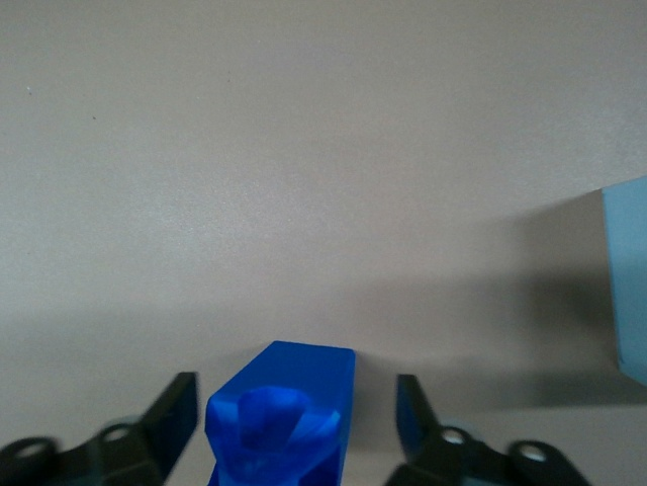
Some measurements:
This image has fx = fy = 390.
Q1. Checking: how far is pixel (371, 102) from my camera right now, in cm?
A1. 20.2 centimeters

Q2. Tell me the distance between the camera and pixel (263, 163). In cm, please.
A2. 20.8 centimeters

Q3. i need the depth for pixel (461, 347)
In cm, please.
A3. 19.2 centimeters

